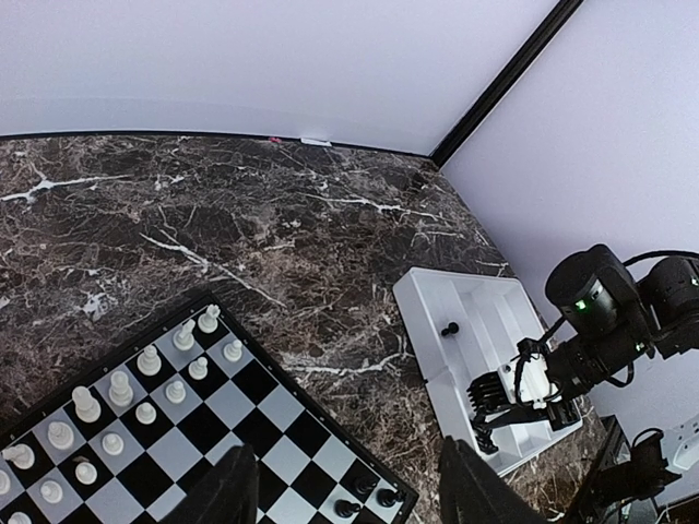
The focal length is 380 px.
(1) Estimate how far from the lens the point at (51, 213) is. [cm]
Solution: About 30.2 cm.
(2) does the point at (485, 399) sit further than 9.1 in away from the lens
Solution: Yes.
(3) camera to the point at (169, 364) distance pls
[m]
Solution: About 0.274 m.
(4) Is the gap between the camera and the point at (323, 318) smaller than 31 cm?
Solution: No.
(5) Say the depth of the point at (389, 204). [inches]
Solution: About 24.0 in.
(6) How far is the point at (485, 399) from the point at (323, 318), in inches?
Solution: About 7.5 in.
